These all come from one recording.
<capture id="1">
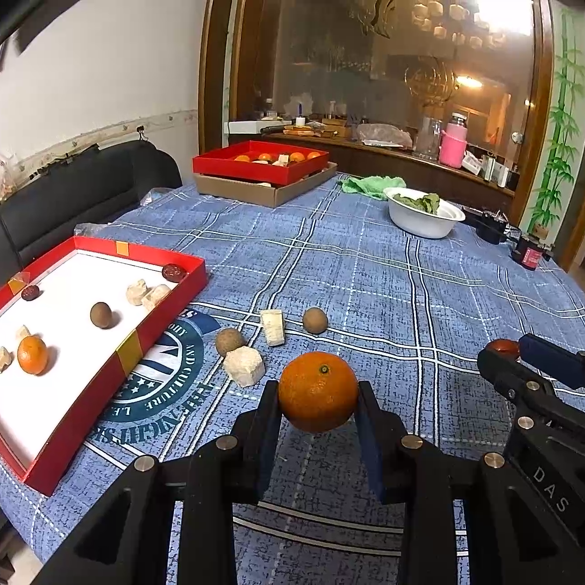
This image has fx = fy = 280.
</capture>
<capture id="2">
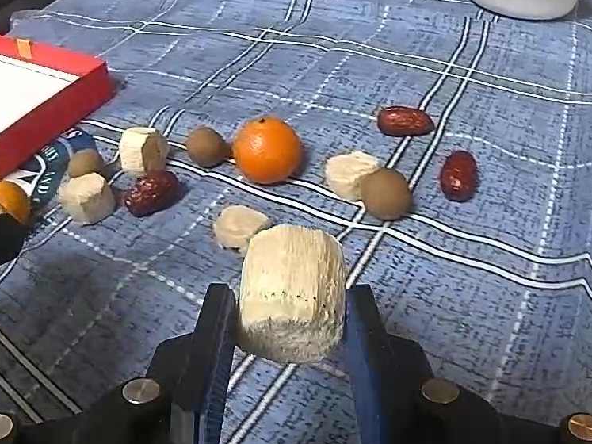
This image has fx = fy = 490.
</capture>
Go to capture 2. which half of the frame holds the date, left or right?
left

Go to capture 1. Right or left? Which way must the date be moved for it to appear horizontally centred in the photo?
left

